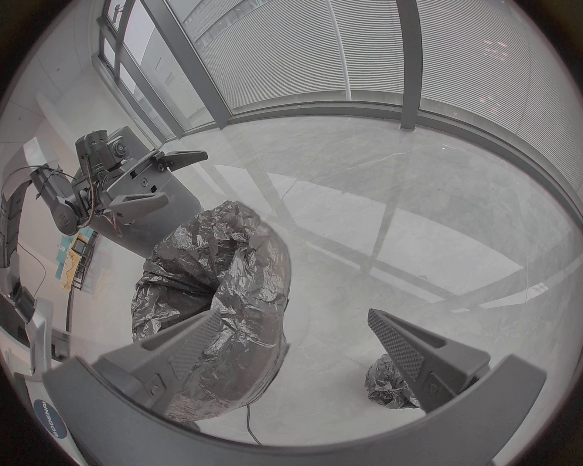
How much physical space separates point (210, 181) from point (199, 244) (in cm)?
69.7

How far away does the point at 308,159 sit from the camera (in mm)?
577

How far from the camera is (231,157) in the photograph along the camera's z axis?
2.649ft

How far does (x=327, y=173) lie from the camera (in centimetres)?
50.5

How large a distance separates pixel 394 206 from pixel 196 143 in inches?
71.02

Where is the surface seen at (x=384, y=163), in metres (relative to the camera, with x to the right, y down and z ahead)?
(0.314, -0.235, 0.451)

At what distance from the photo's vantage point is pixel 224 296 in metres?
0.09

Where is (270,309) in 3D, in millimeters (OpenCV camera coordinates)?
(-16, 59, 115)

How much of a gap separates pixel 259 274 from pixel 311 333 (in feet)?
0.81

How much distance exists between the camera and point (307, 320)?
307mm

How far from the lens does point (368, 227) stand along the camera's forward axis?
367 millimetres

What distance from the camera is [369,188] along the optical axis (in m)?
0.42

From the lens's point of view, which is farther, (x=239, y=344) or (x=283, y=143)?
(x=283, y=143)

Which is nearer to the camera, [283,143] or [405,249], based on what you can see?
[405,249]

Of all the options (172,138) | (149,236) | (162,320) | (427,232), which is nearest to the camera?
(162,320)

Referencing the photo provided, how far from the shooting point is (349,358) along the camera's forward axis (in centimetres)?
24.2

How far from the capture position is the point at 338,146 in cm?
56.5

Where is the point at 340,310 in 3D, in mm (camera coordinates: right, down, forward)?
(103, 159, 298)

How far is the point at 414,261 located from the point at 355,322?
0.18m

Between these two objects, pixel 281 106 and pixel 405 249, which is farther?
pixel 281 106

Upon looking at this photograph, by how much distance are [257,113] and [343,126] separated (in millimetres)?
745

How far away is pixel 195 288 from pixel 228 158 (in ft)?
2.70

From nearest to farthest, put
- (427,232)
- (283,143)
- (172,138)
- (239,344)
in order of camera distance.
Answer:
(239,344) → (427,232) → (283,143) → (172,138)
